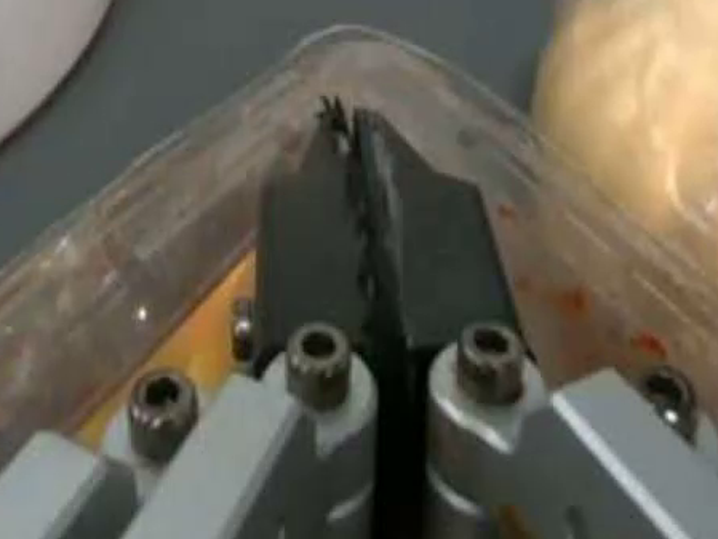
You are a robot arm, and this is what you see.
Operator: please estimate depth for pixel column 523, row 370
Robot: approx. 0.098 metres
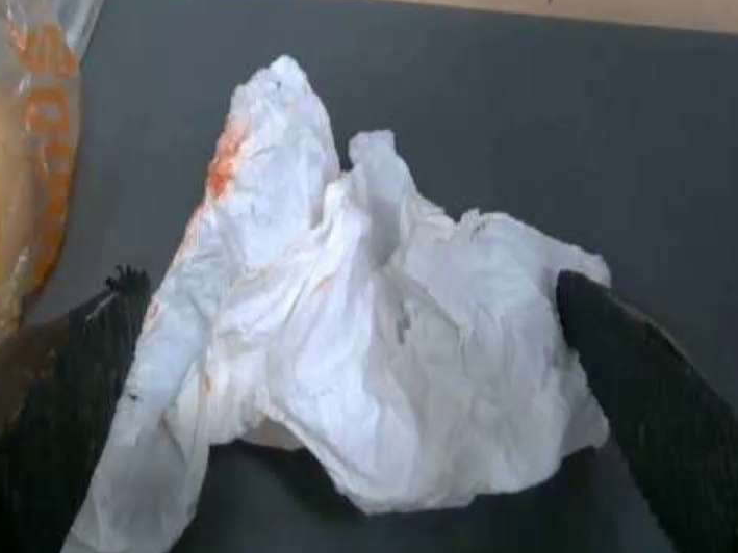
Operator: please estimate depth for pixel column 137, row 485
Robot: approx. 0.099 metres
